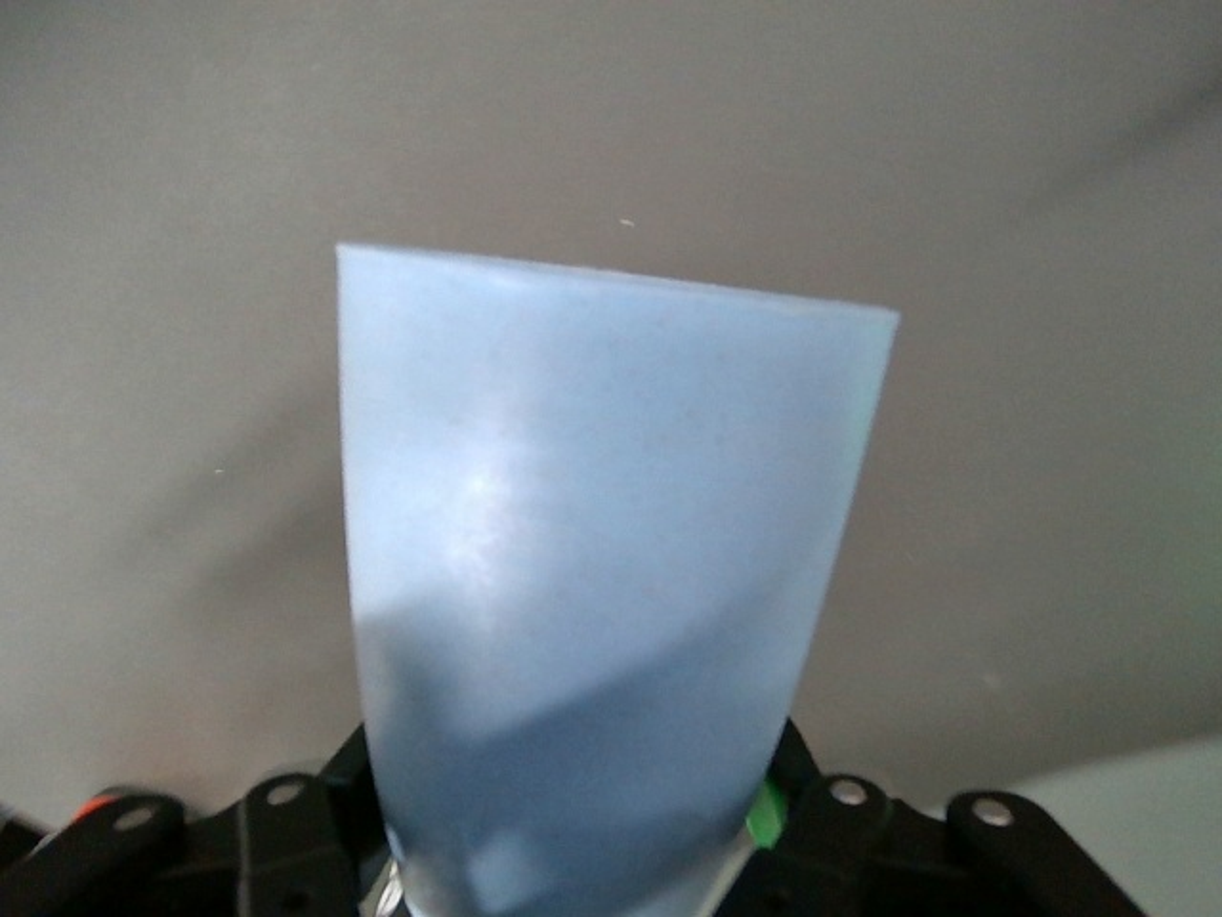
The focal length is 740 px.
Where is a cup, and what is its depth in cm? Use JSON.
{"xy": [600, 467], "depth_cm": 7.7}
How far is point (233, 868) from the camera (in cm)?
10.2
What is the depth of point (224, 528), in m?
0.692
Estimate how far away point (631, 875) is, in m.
0.106
